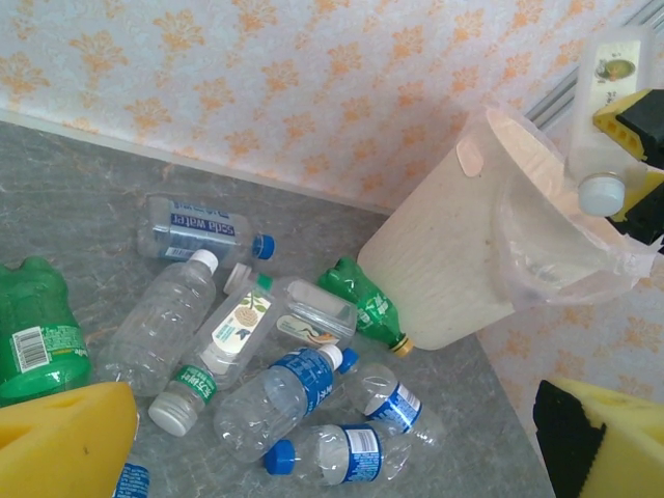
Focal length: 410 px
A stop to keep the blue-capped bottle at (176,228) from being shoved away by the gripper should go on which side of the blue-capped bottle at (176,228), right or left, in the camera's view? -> Left.
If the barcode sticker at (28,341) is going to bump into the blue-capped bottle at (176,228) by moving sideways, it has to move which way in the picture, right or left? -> Right.
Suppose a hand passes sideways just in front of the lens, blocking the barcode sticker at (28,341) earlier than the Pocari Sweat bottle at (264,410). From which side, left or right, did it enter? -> Left.
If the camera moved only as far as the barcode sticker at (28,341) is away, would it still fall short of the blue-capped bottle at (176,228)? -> Yes.
